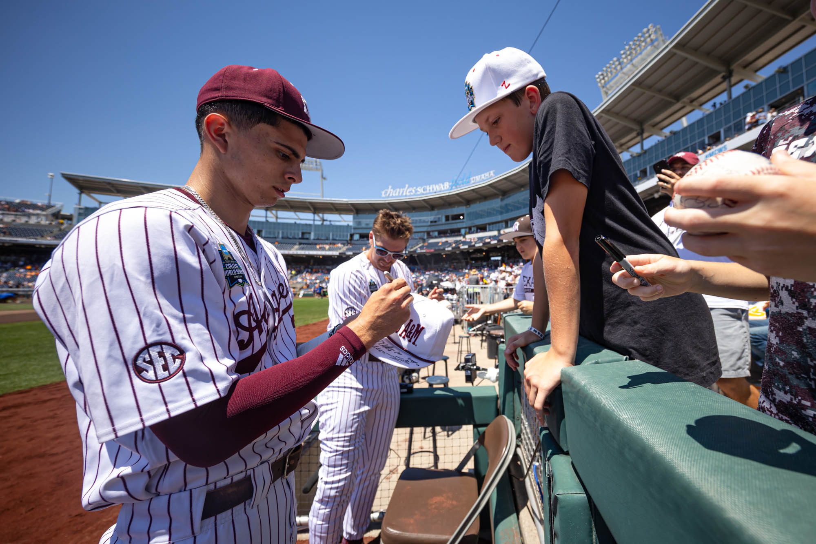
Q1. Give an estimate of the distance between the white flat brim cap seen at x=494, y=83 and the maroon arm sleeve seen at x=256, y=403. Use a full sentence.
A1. A string stretched from the white flat brim cap seen at x=494, y=83 to the maroon arm sleeve seen at x=256, y=403 would measure 64.8 cm.

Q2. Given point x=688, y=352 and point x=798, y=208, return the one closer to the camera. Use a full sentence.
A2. Looking at point x=688, y=352 and point x=798, y=208, what sits nearer the lens is point x=798, y=208.

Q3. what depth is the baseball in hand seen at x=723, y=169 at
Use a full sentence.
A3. In this image, the depth of the baseball in hand seen at x=723, y=169 is roughly 29.6 cm.

